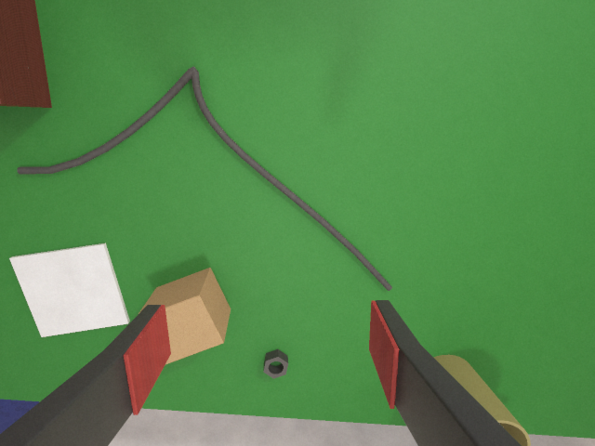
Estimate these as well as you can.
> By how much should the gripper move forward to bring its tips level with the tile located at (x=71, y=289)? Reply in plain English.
Around 7.6in to go.
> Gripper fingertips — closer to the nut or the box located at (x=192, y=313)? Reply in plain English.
Should be the box.
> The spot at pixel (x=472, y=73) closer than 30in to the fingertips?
yep
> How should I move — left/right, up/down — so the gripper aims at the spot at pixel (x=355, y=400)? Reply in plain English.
The offset is 3.4in right and 9.6in down.
